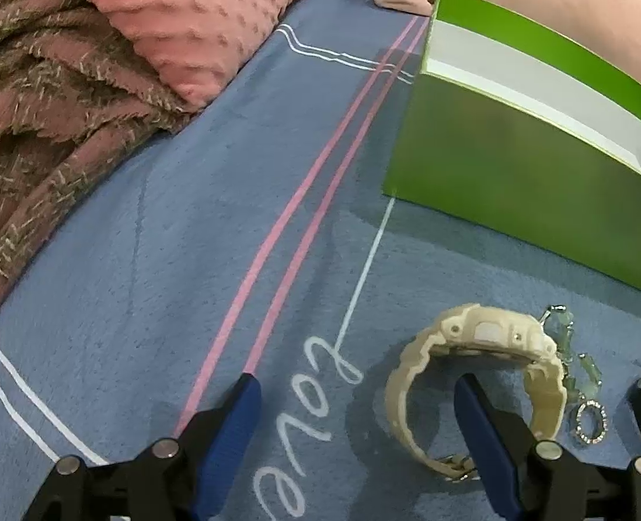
Comparing the pink dotted pillow at x=204, y=3 with the spot at x=489, y=51, the object at greater depth is the spot at x=489, y=51.
The spot at x=261, y=490 lies at roughly 10.3 centimeters from the camera.
Seen from the camera, of the spot at x=441, y=337 and the spot at x=536, y=35 the further one is the spot at x=536, y=35.
In this image, the depth of the spot at x=391, y=352 is roughly 13.5 centimeters.
Measured from the camera, the spot at x=544, y=79 is 25.3 centimeters away.
The direct distance between the spot at x=344, y=263 and the pink dotted pillow at x=204, y=3 works out to 17.9 centimeters.
The camera is separated from the spot at x=344, y=263 by 15.6 centimeters.
Measured in 3D, the distance from the spot at x=544, y=79 to the spot at x=441, y=337 is 29.5 centimeters.
